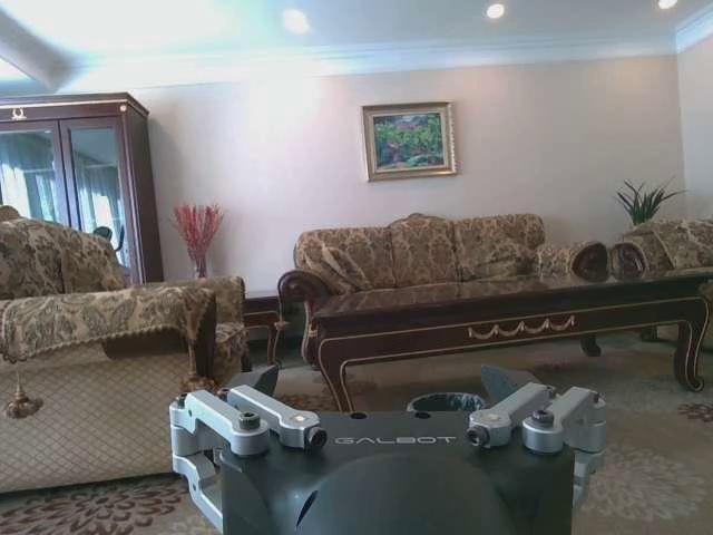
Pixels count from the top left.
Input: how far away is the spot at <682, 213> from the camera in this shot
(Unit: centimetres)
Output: Close to 403.4 centimetres.
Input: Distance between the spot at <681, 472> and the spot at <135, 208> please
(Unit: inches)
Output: Straight line: 133.9 inches.
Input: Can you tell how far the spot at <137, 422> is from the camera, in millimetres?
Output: Close to 1435 millimetres.
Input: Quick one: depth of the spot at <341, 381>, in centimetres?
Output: That's 170.7 centimetres.
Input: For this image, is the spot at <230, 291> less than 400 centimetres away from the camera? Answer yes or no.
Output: yes
